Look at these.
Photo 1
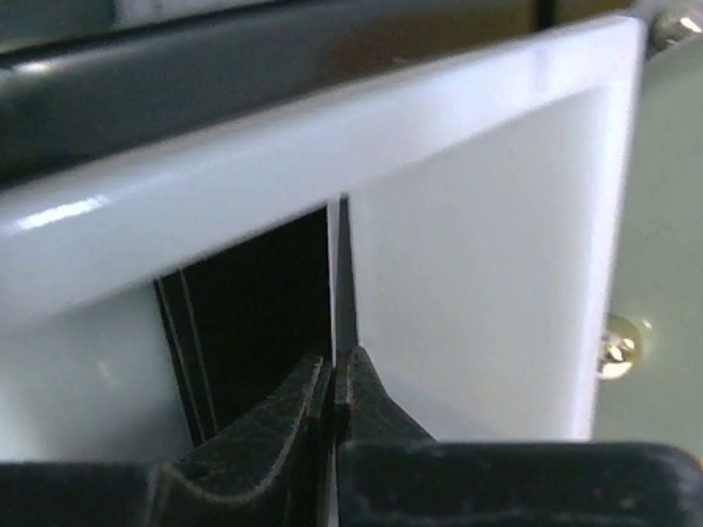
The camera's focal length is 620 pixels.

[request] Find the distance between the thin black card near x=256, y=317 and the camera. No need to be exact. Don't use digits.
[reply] Fifteen centimetres.
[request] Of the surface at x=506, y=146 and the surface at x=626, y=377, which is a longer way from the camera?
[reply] The surface at x=626, y=377.
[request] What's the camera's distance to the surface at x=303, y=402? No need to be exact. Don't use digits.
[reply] Ten centimetres.
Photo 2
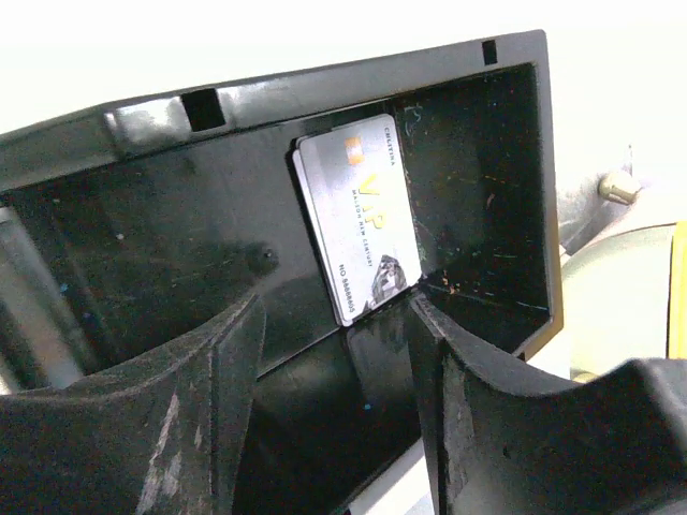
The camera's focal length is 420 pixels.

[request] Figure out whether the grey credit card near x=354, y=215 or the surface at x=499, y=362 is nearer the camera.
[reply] The surface at x=499, y=362.
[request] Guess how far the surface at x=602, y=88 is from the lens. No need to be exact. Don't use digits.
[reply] Thirty-three centimetres.
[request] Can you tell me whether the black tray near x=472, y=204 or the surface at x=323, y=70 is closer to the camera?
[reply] The surface at x=323, y=70.
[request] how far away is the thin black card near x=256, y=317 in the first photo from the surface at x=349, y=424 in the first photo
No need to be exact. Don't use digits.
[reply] Seven centimetres.
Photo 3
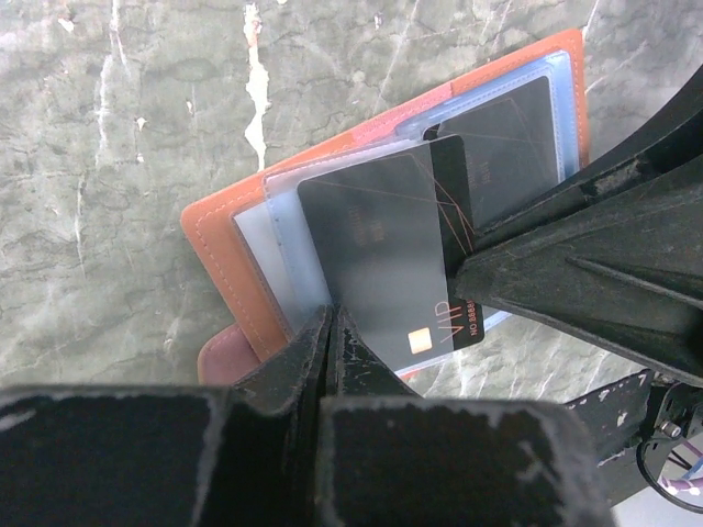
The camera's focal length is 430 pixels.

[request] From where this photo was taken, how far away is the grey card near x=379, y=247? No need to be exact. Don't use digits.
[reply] Fourteen centimetres.
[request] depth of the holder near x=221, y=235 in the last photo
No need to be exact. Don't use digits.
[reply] Thirteen centimetres.
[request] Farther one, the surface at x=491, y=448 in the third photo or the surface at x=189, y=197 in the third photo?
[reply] The surface at x=189, y=197 in the third photo.
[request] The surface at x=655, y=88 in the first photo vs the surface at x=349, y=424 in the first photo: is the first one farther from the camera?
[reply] Yep.
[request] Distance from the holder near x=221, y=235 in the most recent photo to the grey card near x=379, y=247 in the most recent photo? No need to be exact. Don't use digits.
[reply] Five centimetres.
